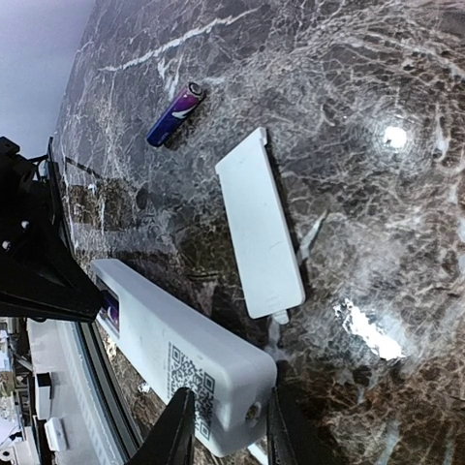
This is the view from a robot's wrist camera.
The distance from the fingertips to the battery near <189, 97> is 0.125 meters.
